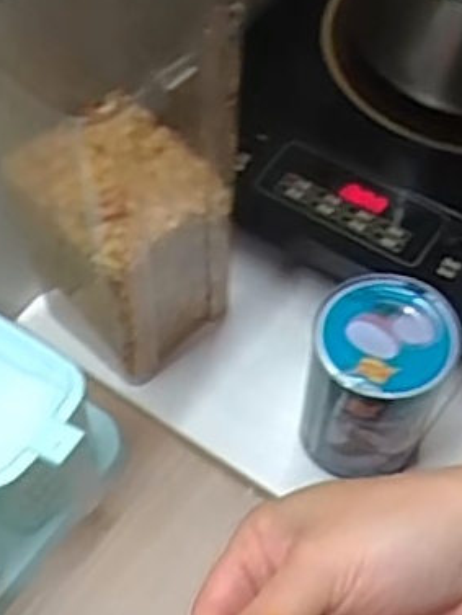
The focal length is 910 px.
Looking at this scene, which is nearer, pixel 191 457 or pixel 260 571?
pixel 260 571

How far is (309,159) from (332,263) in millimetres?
83

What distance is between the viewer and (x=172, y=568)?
1.789ft

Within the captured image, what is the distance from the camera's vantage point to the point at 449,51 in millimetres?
579

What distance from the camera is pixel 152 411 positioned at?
1.902 ft

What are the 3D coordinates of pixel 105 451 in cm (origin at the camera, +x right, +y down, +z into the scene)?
(-7.8, 8.9, 55.9)

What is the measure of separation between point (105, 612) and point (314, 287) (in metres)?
0.243

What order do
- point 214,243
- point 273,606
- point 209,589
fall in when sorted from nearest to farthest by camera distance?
point 273,606, point 209,589, point 214,243

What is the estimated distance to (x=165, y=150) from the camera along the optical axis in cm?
53.0

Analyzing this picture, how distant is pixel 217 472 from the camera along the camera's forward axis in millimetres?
562

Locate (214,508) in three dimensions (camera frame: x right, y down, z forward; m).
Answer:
(-0.010, 0.124, 0.556)

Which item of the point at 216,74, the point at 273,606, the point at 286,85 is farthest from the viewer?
the point at 286,85

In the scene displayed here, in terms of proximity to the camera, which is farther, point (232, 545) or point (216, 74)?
point (216, 74)

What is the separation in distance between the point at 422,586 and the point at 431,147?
385 mm

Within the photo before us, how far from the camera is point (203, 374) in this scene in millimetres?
594

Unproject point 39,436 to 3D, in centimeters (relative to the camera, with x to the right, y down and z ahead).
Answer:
(-9.9, 6.7, 46.7)

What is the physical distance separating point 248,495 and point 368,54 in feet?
0.997

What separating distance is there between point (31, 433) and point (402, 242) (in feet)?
0.847

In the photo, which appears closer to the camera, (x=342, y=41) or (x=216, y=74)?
(x=216, y=74)

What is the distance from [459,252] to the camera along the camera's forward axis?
57.3 cm

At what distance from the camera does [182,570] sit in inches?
21.41

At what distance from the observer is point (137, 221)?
0.496 m
